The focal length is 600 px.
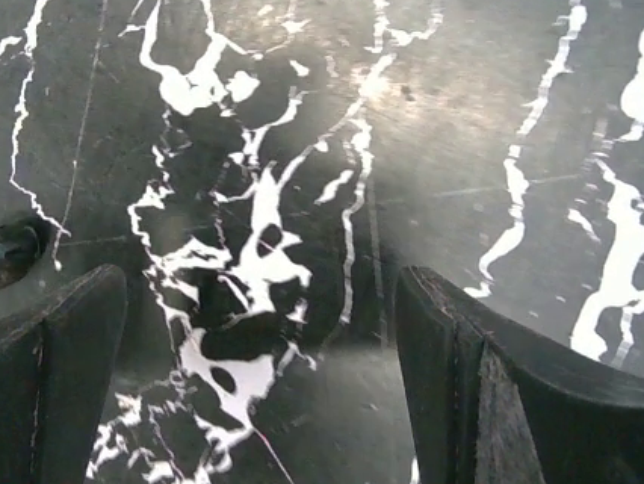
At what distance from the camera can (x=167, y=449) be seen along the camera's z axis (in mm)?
175

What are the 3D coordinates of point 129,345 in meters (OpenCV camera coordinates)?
(-0.054, 0.029, 0.166)

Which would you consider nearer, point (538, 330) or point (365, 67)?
point (365, 67)

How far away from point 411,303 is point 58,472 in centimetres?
7.7

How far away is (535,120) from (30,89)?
13.3 cm

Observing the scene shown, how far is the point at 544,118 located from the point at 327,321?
0.080m

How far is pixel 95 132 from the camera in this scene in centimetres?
15.1

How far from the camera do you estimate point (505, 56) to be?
0.154 meters

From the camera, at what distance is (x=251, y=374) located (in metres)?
0.171

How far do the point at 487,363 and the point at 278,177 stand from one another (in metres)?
0.086

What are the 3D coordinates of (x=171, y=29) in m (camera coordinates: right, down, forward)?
(-0.038, -0.054, 0.146)

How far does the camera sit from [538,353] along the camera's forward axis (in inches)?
3.54

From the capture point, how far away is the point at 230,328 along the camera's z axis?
167mm

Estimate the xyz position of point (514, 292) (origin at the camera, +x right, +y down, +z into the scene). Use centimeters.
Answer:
(5.4, 1.4, 17.1)

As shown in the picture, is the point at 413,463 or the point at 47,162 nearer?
the point at 47,162

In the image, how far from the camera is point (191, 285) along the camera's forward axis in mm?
163

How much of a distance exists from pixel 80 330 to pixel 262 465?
86 mm

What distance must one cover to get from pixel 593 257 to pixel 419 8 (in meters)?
0.084

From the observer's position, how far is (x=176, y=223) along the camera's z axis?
0.159 m

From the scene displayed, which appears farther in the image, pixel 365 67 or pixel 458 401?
pixel 365 67

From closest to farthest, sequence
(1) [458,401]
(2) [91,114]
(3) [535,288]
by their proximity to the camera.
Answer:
1. (1) [458,401]
2. (2) [91,114]
3. (3) [535,288]

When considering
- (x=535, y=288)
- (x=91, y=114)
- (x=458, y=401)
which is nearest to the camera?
(x=458, y=401)

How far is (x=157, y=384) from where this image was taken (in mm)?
170
